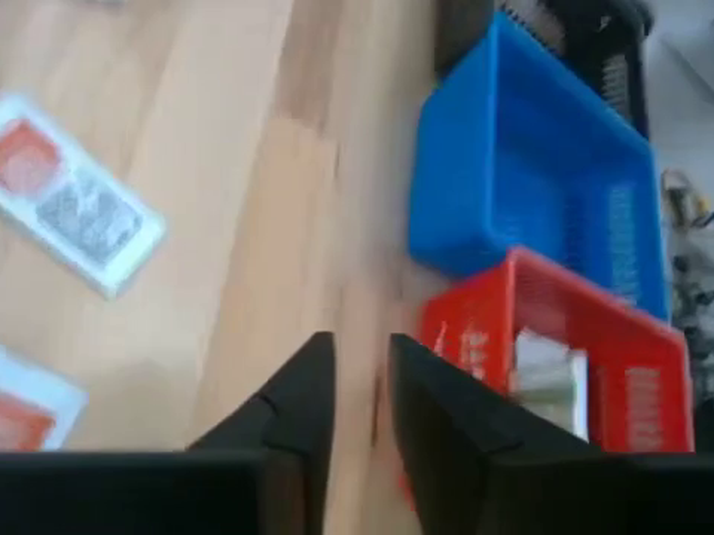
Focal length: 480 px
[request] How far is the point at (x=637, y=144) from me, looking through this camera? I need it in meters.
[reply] Roughly 0.290 m.
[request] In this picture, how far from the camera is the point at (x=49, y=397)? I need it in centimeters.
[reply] Roughly 13.6 cm from the viewpoint.
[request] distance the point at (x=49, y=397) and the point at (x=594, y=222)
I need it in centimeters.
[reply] approx 29.8 cm
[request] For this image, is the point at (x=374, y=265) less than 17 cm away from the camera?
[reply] No
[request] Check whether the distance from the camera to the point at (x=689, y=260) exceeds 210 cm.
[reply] Yes
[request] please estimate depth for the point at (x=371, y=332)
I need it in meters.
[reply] It's about 0.217 m away.
